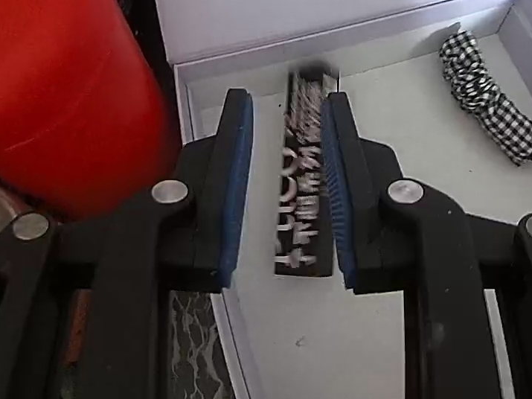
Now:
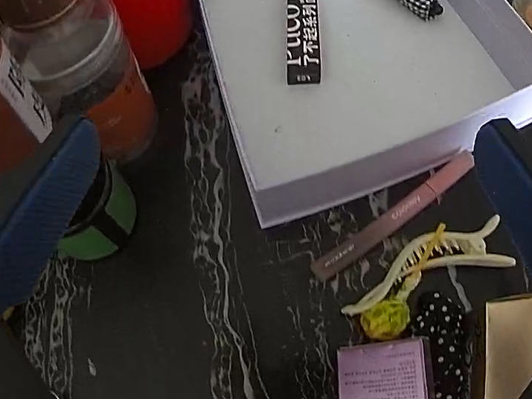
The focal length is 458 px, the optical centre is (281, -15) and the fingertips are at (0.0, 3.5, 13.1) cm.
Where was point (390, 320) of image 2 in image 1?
out of view
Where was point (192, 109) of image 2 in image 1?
[181, 294]
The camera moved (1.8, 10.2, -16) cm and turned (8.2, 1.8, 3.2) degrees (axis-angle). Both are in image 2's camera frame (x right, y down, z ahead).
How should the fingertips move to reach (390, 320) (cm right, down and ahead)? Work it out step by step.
In image 1: out of view, so can't triangulate
Depth: about 19.1 cm
Right of the camera: about 5.8 cm
Down from the camera: about 17.8 cm
From the fingertips = (right, down, depth) - fingertips = (5.8, 17.8, 19.1) - (0.0, 3.5, 13.1) = (5.8, 14.3, 6.0) cm
Between the fingers? no
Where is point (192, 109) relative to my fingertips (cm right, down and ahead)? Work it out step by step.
In image 1: (181, 294)
Lens distortion: too large to triangulate
Depth: about 33.3 cm
Right of the camera: about -6.8 cm
Down from the camera: about 9.4 cm
From the fingertips = (right, down, depth) - fingertips = (-6.8, 9.4, 33.3) - (0.0, 3.5, 13.1) = (-6.8, 5.9, 20.2) cm
Between the fingers? no
